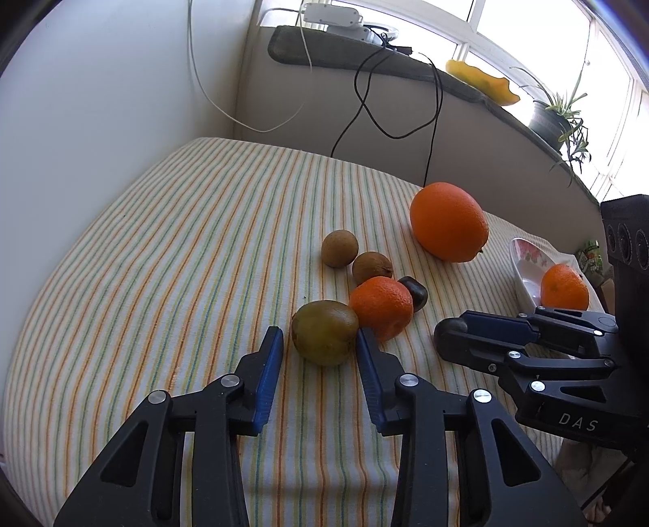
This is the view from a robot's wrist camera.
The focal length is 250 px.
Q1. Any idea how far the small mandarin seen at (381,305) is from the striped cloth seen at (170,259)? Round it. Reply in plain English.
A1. Just about 13 cm.

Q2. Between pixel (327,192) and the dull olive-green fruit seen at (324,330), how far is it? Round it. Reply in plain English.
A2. Roughly 16 cm in a straight line.

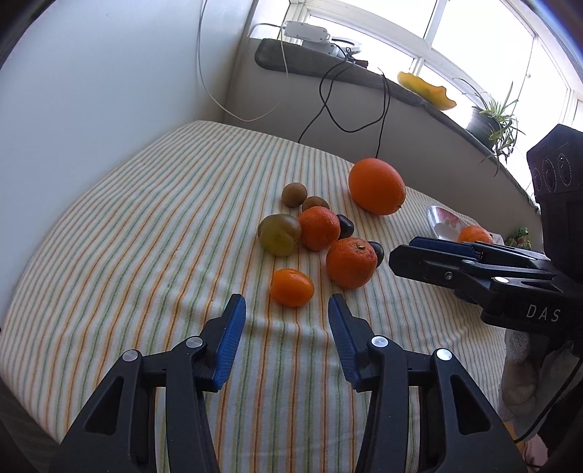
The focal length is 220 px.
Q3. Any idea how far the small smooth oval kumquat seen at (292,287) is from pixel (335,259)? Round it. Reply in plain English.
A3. Just about 4 cm.

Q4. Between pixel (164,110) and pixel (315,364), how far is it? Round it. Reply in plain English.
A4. Roughly 35 cm in a straight line.

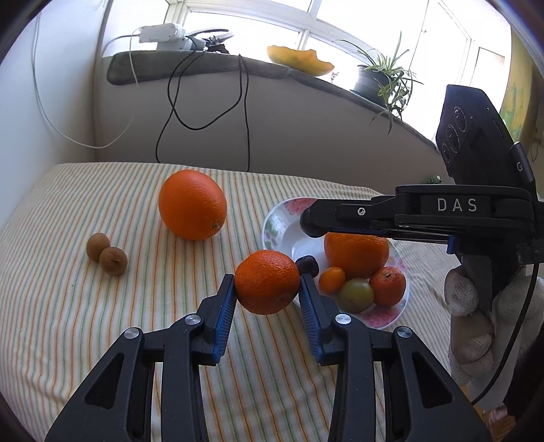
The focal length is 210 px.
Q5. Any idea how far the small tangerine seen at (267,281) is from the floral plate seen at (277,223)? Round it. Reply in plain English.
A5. Just about 11 cm.

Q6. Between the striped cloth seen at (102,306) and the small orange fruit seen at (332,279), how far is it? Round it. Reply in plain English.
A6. Roughly 20 cm in a straight line.

